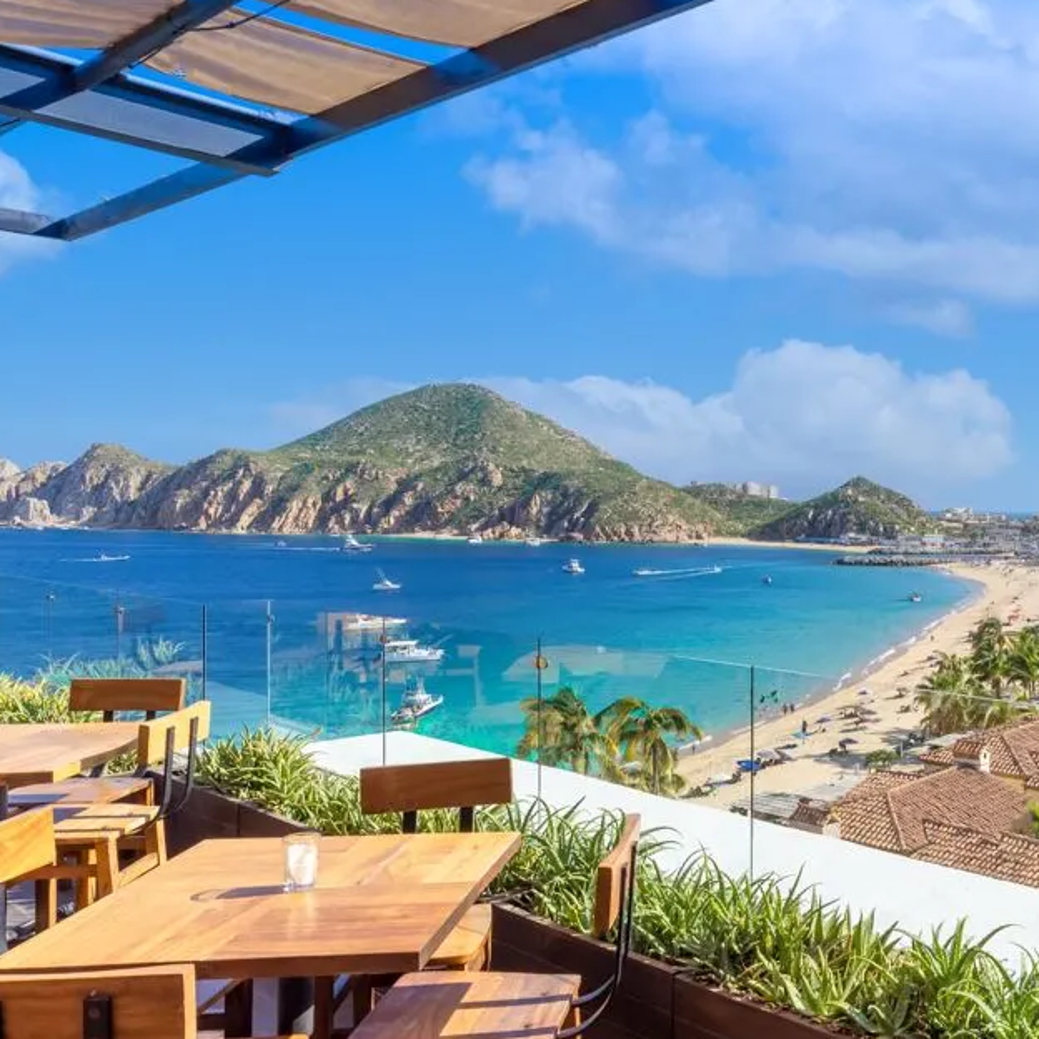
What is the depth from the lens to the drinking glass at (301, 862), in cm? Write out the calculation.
Edge pixels: (302, 833), (300, 891)
Real span across the view ≈ 12.7 cm
Span in the image = √((302 - 300)² + (891 - 833)²) = 58 px
Focal length ≈ 1210 px
Depth = focal length × real span / span in the image = 1210 × 12.7 / 58 = 264.9 cm
